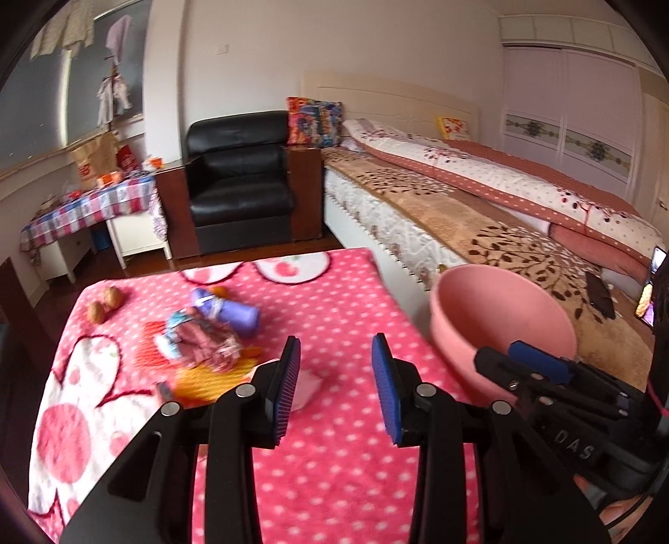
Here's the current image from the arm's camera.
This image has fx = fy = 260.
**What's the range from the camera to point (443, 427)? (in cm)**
Approximately 6 centimetres

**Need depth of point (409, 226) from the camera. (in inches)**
Approximately 28 inches

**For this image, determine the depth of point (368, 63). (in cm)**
Approximately 153 centimetres

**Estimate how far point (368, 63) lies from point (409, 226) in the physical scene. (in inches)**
Approximately 69 inches

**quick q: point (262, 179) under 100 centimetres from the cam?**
No

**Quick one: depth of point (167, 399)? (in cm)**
Approximately 17 centimetres

